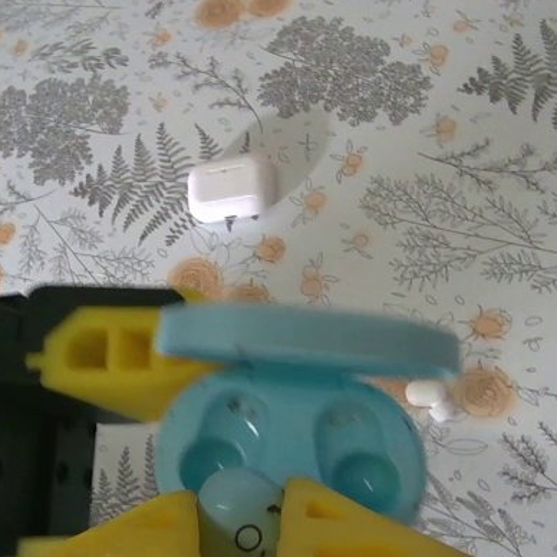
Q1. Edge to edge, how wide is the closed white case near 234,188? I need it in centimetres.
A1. about 4.0 centimetres

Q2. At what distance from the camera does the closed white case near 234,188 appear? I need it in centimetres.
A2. about 36.9 centimetres

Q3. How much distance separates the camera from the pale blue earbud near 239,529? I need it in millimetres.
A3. about 83 millimetres

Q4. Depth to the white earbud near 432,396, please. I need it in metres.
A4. about 0.299 metres

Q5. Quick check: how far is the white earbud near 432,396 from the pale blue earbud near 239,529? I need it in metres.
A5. about 0.242 metres

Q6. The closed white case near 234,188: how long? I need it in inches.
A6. about 2.4 inches

